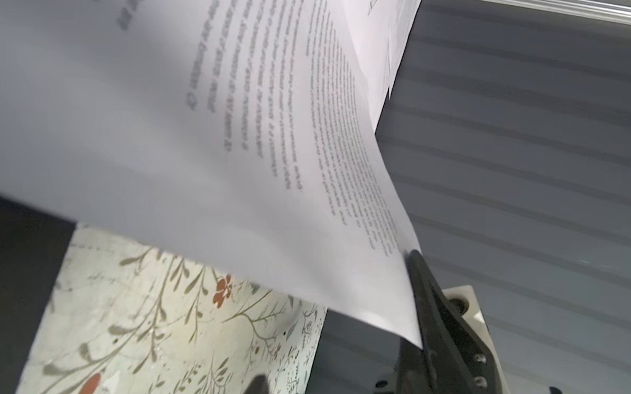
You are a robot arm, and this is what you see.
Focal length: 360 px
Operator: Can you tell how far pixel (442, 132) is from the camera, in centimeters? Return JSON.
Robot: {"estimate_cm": 60.0}
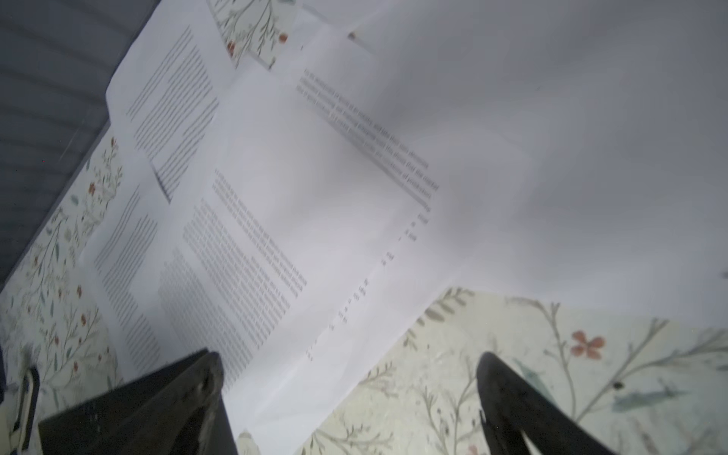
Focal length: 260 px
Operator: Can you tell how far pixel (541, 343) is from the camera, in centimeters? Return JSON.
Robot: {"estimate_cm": 13.7}
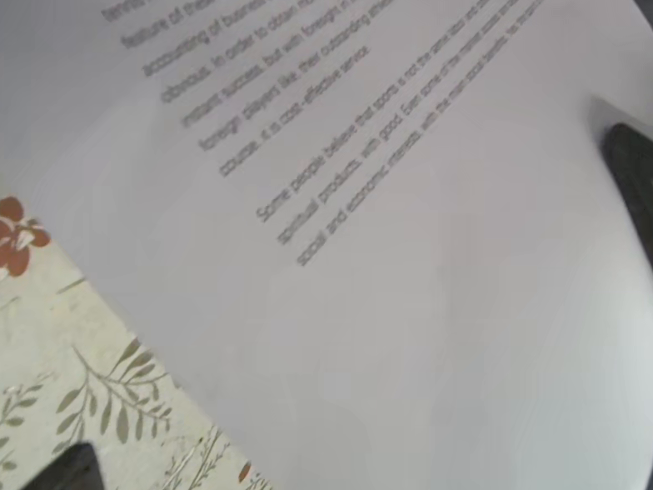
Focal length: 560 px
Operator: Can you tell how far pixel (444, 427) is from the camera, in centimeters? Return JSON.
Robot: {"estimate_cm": 13.7}
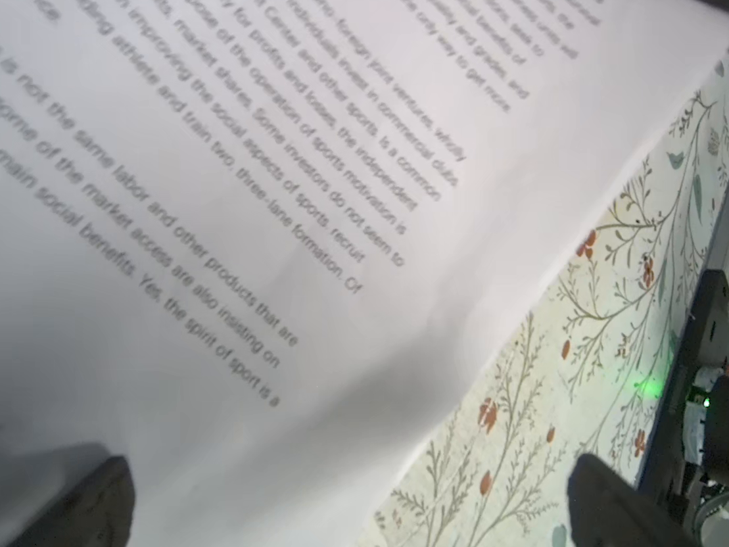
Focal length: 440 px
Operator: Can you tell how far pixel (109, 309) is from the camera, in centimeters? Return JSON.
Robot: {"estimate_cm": 9.4}
